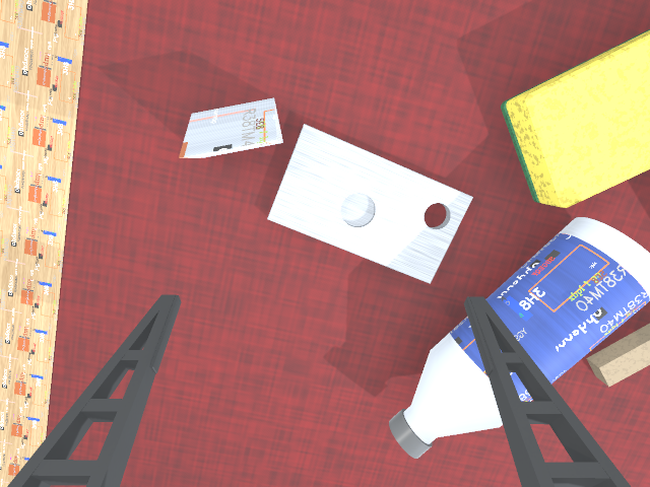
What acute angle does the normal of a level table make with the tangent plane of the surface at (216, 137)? 32°
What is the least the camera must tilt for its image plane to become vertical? 77°
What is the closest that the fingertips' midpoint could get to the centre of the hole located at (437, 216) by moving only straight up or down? 83 mm
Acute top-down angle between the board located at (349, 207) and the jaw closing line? 22°
